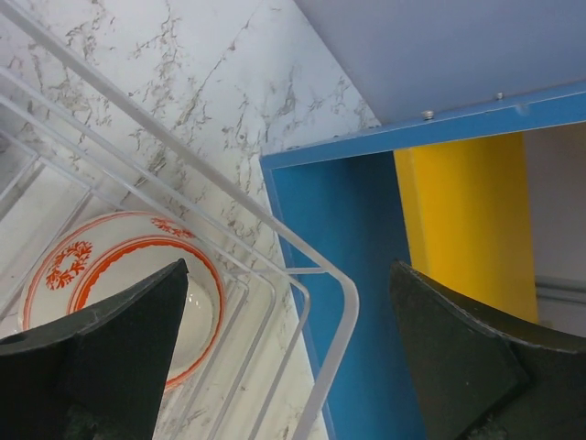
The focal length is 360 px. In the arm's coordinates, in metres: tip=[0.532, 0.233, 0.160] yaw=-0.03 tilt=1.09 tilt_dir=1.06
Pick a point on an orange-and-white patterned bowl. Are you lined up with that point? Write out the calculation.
Orange-and-white patterned bowl: at (119, 247)
Spot straight below the gripper: (201, 261)
Offset right in the image ~ -0.043 m
Offset up in the image ~ 0.009 m
Image right, in the arm's axes = (cos(yaw), sin(yaw)) = (cos(-0.03), sin(-0.03)) = (1.000, -0.030)
Image up, in the arm's axes = (-sin(yaw), cos(yaw)) = (0.030, 1.000)
Move = offset right * image right + offset up * image up = -0.043 * (1.000, -0.030) + 0.009 * (0.030, 1.000) = (-0.043, 0.010) m
New position = tip + move = (0.532, 0.233) + (-0.043, 0.010) = (0.489, 0.243) m
Length of the move = sqrt((-0.043)**2 + 0.010**2) = 0.044 m
Lined up (within 0.02 m)? 0.044 >= 0.02, so no
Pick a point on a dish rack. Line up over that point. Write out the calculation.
Dish rack: at (66, 174)
Spot straight below the gripper: (201, 261)
Offset right in the image ~ -0.057 m
Offset up in the image ~ 0.052 m
Image right, in the arm's axes = (cos(yaw), sin(yaw)) = (cos(-0.03), sin(-0.03)) = (1.000, -0.030)
Image up, in the arm's axes = (-sin(yaw), cos(yaw)) = (0.030, 1.000)
Move = offset right * image right + offset up * image up = -0.057 * (1.000, -0.030) + 0.052 * (0.030, 1.000) = (-0.055, 0.054) m
New position = tip + move = (0.532, 0.233) + (-0.055, 0.054) = (0.477, 0.287) m
Length of the move = sqrt((-0.055)**2 + 0.054**2) = 0.077 m
Lined up already (within 0.02 m)? 0.077 >= 0.02, so no
